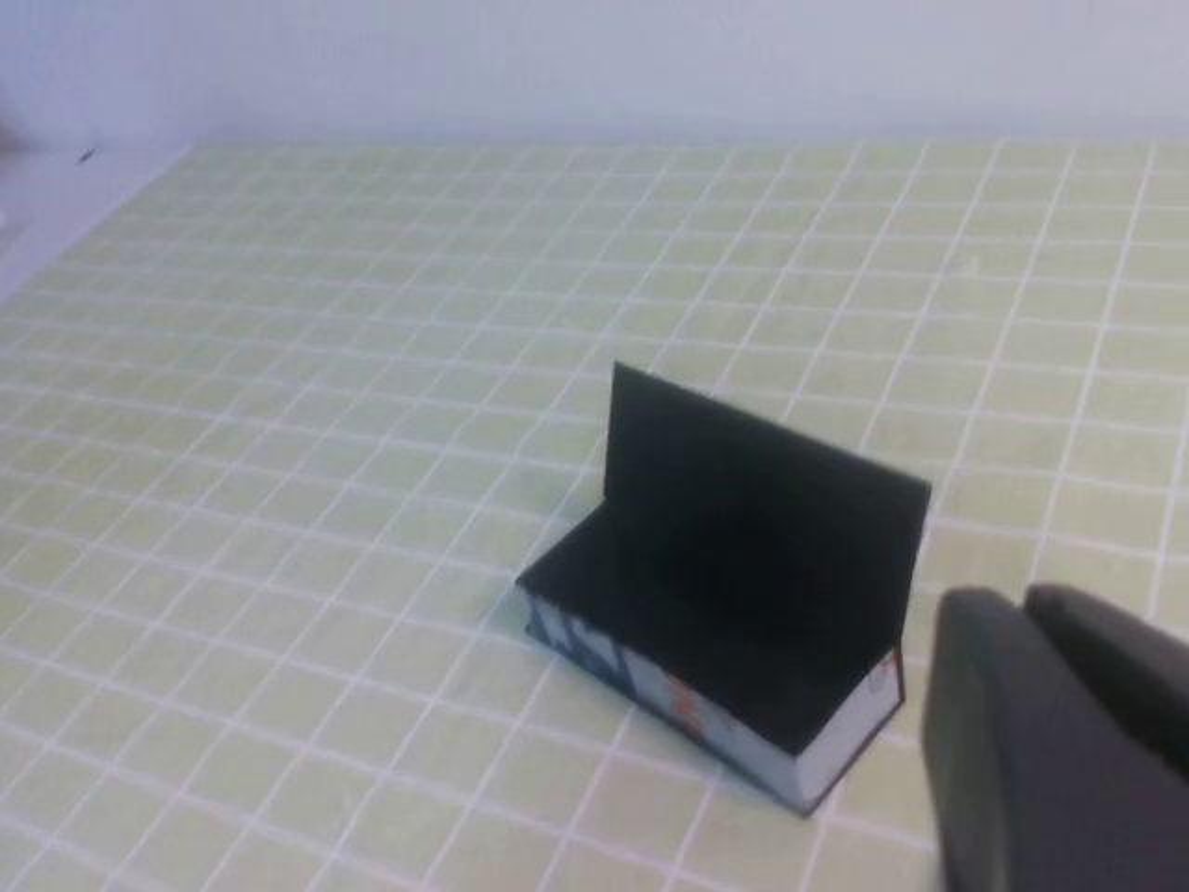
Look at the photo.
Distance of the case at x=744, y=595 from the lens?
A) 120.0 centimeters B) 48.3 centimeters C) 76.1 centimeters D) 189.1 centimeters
B)

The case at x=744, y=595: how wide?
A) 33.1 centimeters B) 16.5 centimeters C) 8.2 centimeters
B)

